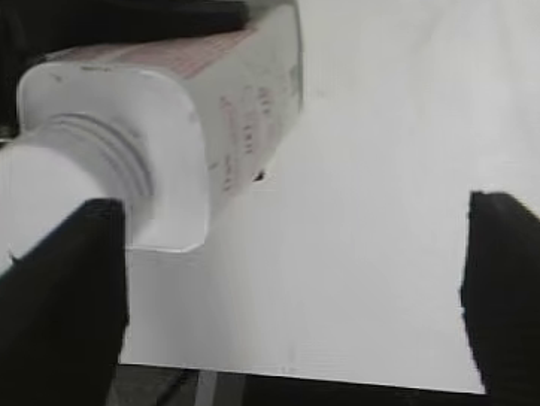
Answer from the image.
1. What's the approach-axis offset to the bottle at pixel [220, 117] from the fingertips in cm? Roughly is fine. Spell it out.
Nine centimetres.
2. Checking alignment with the bottle at pixel [220, 117]: does the arm go left or right?
Left.
